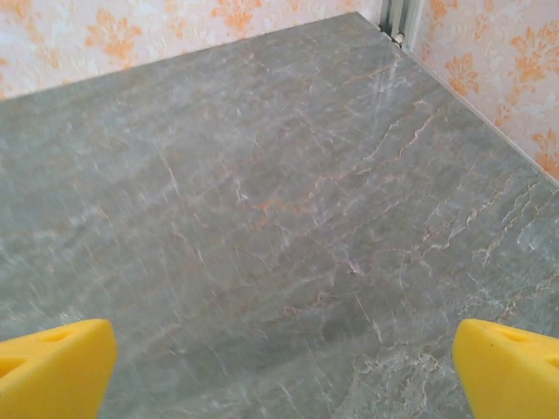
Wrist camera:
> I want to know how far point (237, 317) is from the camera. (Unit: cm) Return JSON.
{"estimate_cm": 21.1}
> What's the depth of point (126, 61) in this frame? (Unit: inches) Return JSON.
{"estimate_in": 15.8}
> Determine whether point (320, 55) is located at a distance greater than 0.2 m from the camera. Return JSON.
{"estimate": true}
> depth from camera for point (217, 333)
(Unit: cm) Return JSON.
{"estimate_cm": 20.6}
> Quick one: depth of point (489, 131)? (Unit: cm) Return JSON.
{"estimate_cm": 29.1}
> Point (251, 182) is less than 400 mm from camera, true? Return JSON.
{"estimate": true}
